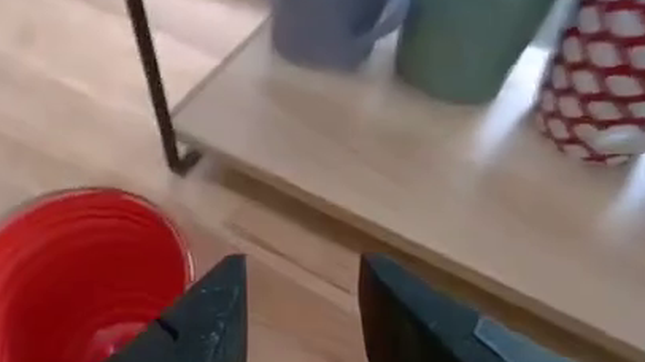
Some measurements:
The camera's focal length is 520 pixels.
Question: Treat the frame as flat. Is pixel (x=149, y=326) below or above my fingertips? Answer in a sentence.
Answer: In the frame, pixel (x=149, y=326) is below the fingertips.

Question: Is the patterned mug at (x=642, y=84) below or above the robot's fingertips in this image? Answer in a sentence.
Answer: In the image, the patterned mug at (x=642, y=84) is above the robot's fingertips.

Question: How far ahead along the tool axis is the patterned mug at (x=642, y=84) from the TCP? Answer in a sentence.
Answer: The forward offset of the patterned mug at (x=642, y=84) from the gripper's fingertips along the gripper's axis is 0.146m.

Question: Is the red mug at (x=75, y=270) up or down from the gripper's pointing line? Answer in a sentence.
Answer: For pointing at the red mug at (x=75, y=270), the required vertical shift in the gripper's frame is down.

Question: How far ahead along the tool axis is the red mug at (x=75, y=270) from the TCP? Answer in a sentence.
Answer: The forward offset of the red mug at (x=75, y=270) from the gripper's fingertips along the gripper's axis is 0.108m.

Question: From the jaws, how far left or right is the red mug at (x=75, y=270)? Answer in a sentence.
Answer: Measured left/right from the fingertips, the red mug at (x=75, y=270) sits 0.093m to the left.

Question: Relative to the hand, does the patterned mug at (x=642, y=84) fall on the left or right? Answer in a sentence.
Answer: With the gripper as reference, the patterned mug at (x=642, y=84) sits to the right.

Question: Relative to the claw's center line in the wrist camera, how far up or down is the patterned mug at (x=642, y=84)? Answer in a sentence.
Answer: Seen from the wrist camera, the patterned mug at (x=642, y=84) sits off the gripper axis vertically, at 0.017m up.

